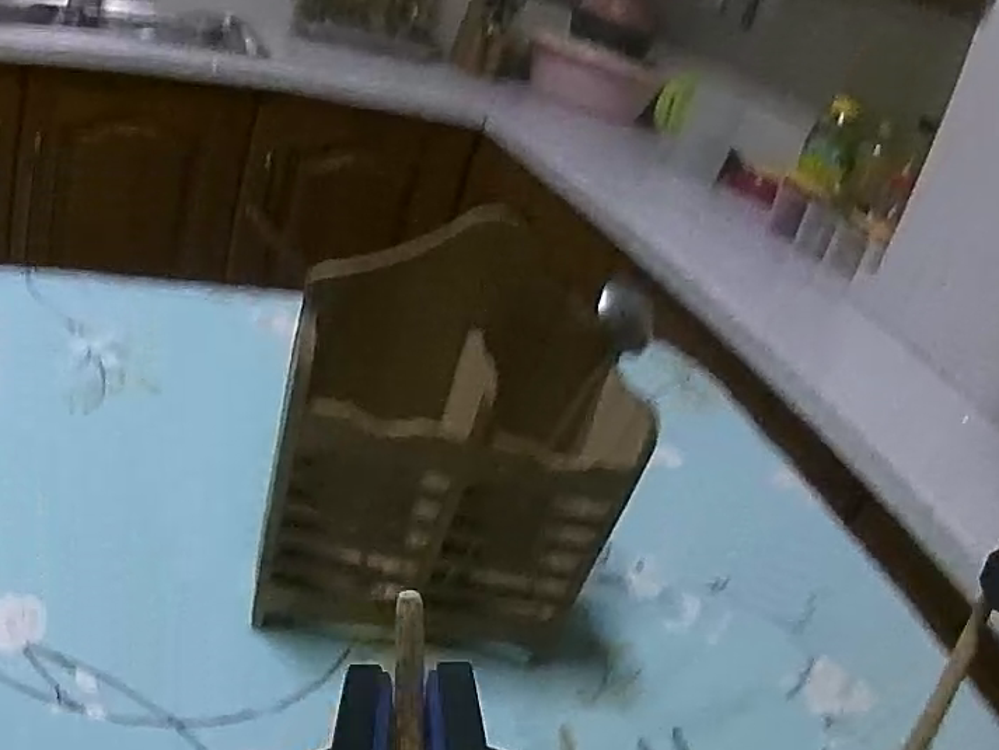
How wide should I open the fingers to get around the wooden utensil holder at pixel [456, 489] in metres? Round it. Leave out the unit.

0.15

